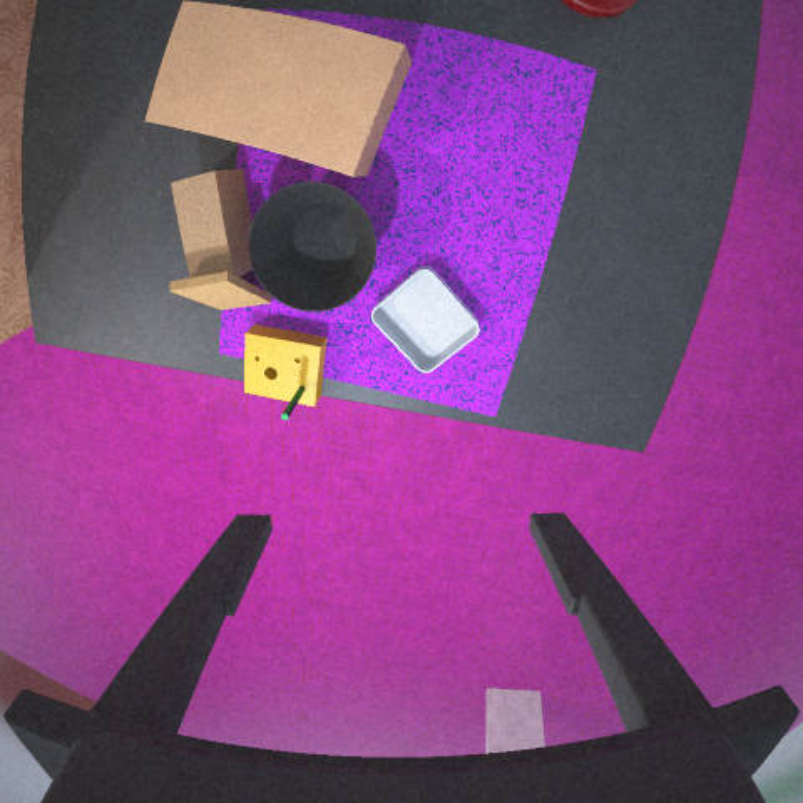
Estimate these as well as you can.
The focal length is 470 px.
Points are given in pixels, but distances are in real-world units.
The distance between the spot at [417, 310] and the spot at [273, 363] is 16 cm.
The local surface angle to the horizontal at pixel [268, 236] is 63°.
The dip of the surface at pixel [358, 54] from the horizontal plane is 0°.
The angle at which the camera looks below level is 62°.
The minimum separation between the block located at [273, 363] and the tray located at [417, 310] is 6 cm.
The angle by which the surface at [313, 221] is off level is 1°.
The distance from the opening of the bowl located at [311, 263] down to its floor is 5 cm.
